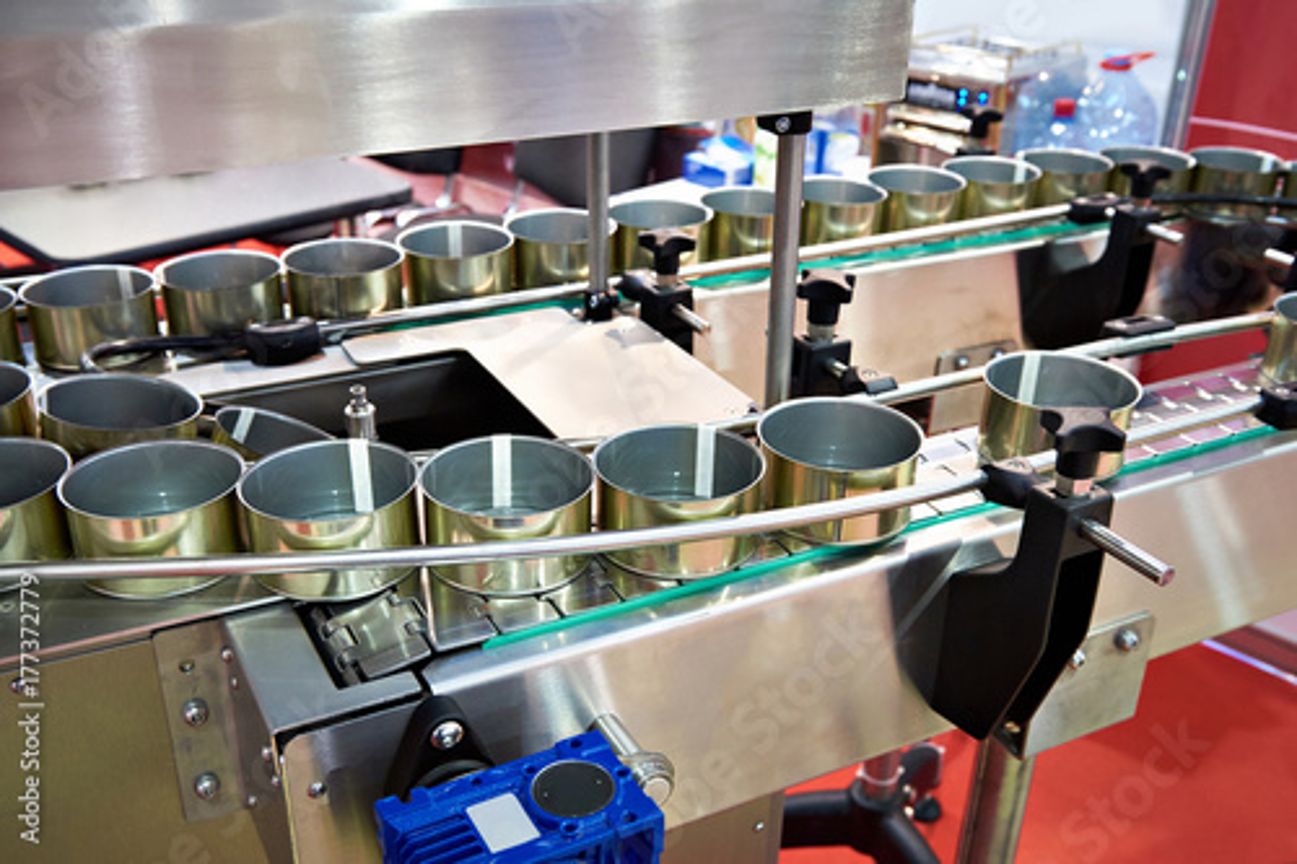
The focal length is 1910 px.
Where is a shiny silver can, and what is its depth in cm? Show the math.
Location: (154, 509)
Opposite edges: (71, 528), (232, 494)
Size in the image = sqrt((232 - 71)^2 + (528 - 494)^2) = 165 px
Physical size: about 9.3 cm
Distance from the camera = focal length * physical size / size in the image = 1910 * 9.3 / 165 = 107.7 cm
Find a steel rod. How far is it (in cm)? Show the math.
Location: (784, 268)
Opposite edges: (774, 406), (792, 133)
Size in the image = sqrt((792 - 774)^2 + (406 - 133)^2) = 274 px
Physical size: about 16.4 cm
Distance from the camera = focal length * physical size / size in the image = 1910 * 16.4 / 274 = 114.3 cm
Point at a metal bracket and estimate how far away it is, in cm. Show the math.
Location: (201, 720)
Opposite edges: (185, 626), (214, 818)
Size in the image = sqrt((214 - 185)^2 + (818 - 626)^2) = 194 px
Physical size: about 10.7 cm
Distance from the camera = focal length * physical size / size in the image = 1910 * 10.7 / 194 = 105.3 cm
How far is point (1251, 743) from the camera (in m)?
2.145
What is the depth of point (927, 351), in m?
1.544
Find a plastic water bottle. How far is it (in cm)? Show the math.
Location: (1116, 105)
Opposite edges: (1114, 146), (1121, 53)
Size in the image = sqrt((1121 - 1114)^2 + (146 - 53)^2) = 93 px
Physical size: about 15.0 cm
Distance from the camera = focal length * physical size / size in the image = 1910 * 15.0 / 93 = 308.1 cm
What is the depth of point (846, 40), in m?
1.029
